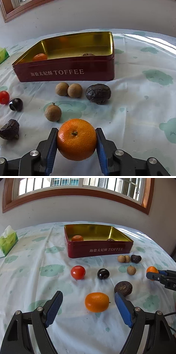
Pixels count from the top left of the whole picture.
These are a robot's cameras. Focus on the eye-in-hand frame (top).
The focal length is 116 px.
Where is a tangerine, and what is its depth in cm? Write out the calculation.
Pixel: (76, 139)
Endpoints: (56, 139), (97, 139)
Span in the image = 97 - 56 = 41 px
Real span ≈ 3.6 cm
Depth = focal length · real span / span in the image = 116 · 3.6 / 41 = 10.2 cm
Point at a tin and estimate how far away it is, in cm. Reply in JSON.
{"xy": [66, 71], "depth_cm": 21.5}
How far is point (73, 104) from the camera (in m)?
0.18
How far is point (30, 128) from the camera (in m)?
0.17
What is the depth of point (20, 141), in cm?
15.3
